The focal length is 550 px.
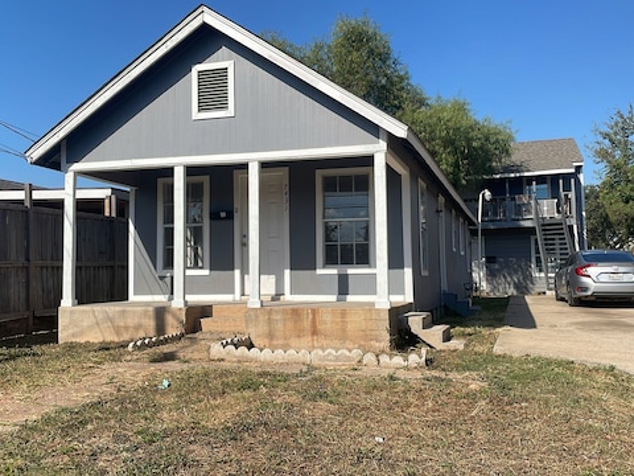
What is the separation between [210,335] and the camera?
8473 mm

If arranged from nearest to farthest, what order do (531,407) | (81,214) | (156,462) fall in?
(156,462) < (531,407) < (81,214)

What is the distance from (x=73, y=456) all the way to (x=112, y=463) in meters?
0.32

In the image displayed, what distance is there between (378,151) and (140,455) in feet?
17.8

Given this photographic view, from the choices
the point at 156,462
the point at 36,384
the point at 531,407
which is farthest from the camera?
the point at 36,384

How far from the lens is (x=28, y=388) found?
5.56 metres

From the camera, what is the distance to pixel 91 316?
871 cm

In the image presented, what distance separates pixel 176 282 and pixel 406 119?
55.5 ft

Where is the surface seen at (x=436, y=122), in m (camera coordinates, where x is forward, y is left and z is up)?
(22.85, -4.93, 4.77)

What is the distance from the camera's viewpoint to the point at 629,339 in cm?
807

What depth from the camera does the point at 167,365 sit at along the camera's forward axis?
21.6 ft

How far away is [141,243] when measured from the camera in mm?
10468

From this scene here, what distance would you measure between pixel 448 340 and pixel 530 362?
177cm

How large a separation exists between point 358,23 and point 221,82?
16578mm

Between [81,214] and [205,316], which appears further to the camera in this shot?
[81,214]

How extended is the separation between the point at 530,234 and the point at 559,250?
159 cm

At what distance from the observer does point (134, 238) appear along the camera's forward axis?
10.5m

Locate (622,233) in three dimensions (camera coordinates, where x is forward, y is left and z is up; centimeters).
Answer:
(2515, -1385, 21)

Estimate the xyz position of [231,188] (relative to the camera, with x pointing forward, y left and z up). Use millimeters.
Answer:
(10153, 1567, 911)

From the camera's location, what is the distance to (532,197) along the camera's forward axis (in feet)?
74.8

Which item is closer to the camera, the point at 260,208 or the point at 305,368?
the point at 305,368

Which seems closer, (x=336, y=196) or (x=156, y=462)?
(x=156, y=462)

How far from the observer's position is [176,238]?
8547mm
